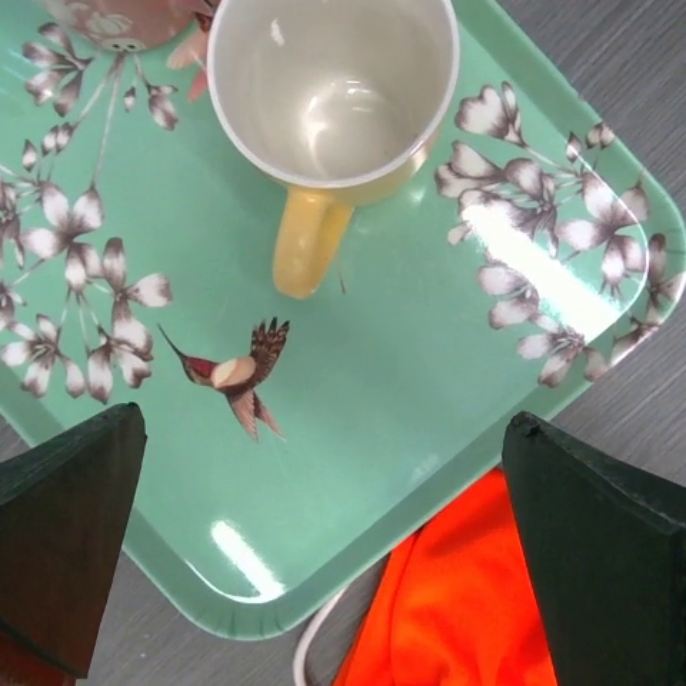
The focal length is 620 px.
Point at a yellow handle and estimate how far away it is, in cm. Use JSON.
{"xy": [316, 217], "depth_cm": 21.0}
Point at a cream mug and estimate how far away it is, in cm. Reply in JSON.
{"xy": [329, 70], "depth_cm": 27.1}
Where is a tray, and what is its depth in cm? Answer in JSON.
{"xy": [506, 279], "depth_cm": 29.5}
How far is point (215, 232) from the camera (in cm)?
30.8
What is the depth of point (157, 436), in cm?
32.4
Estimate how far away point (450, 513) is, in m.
0.297
